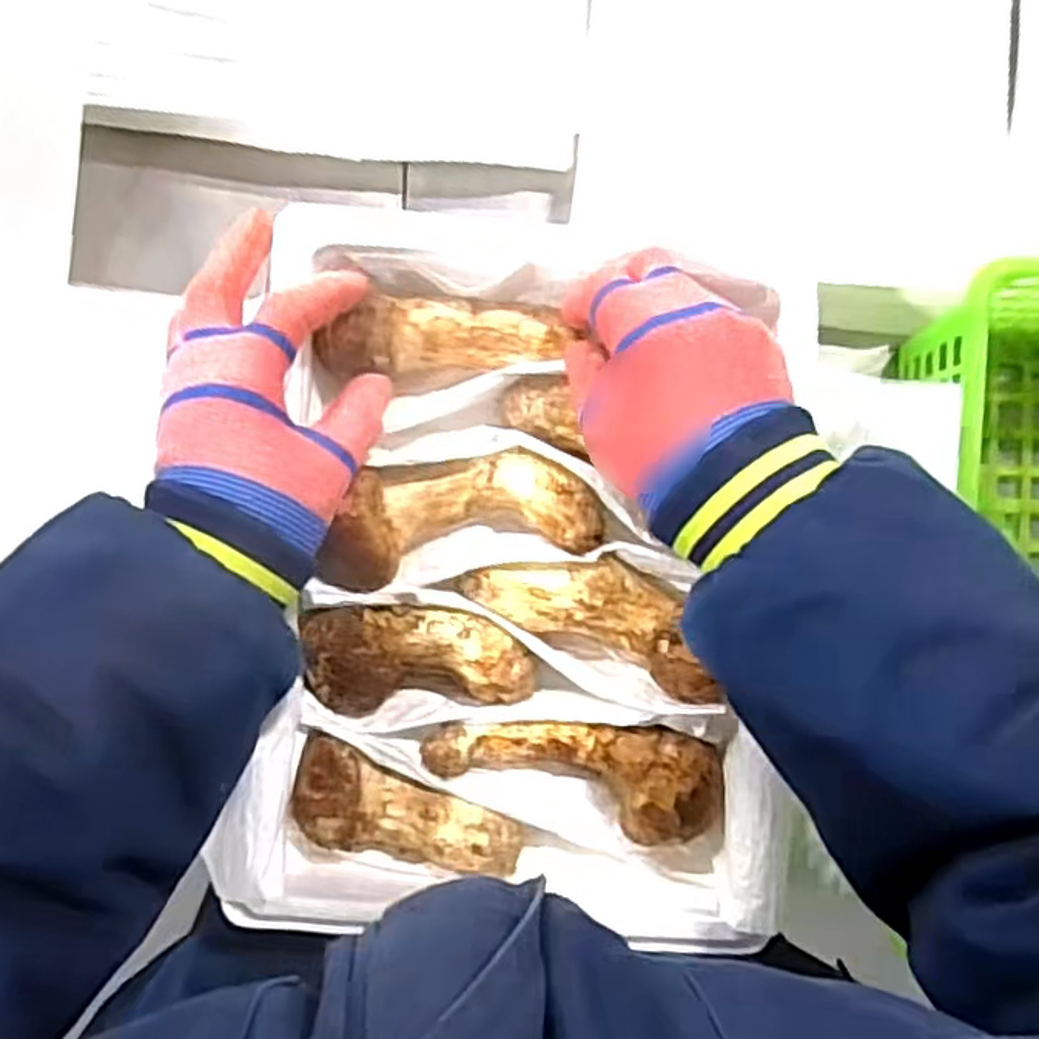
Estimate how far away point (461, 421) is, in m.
0.363
